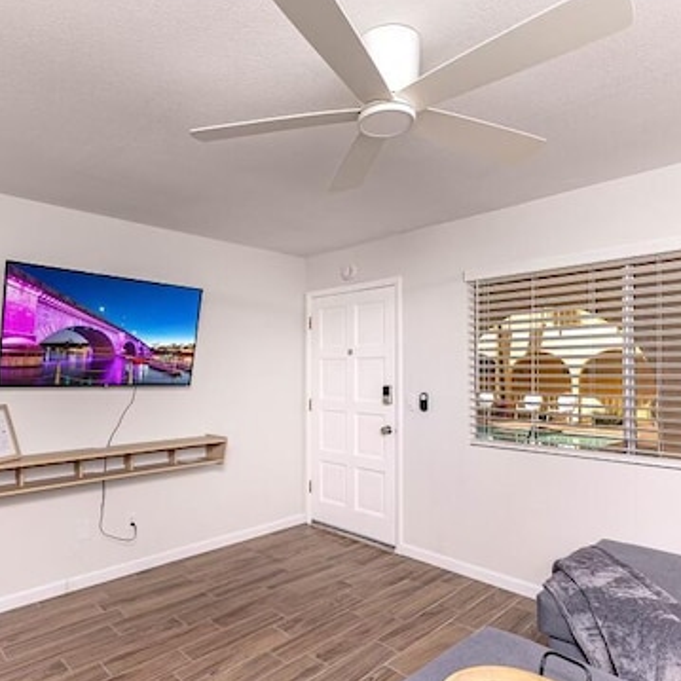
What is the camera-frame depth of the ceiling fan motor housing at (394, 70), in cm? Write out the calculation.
Opposite edges: (392, 24), (389, 139)
Physical size across the view ~ 35.8 cm
Apparent size = sqrt((392 - 389)**2 + (139 - 24)**2) = 115 px
Focal length ~ 520 px
Distance from the camera = focal length * physical size / apparent size = 520 * 35.8 / 115 = 161.9 cm
